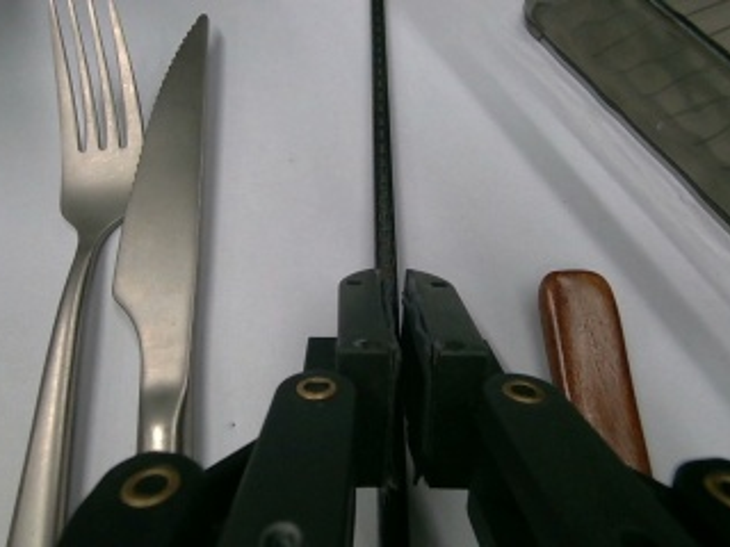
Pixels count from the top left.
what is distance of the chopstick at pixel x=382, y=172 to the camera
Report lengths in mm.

About 135 millimeters.

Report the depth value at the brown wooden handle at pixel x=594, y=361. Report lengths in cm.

About 10.6 centimeters.

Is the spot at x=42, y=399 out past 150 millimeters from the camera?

Nope.

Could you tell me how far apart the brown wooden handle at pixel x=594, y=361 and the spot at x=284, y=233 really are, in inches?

About 3.1 inches.

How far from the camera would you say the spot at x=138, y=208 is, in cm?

About 12.8 centimeters.

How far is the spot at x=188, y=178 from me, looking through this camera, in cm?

About 13.3 centimeters.

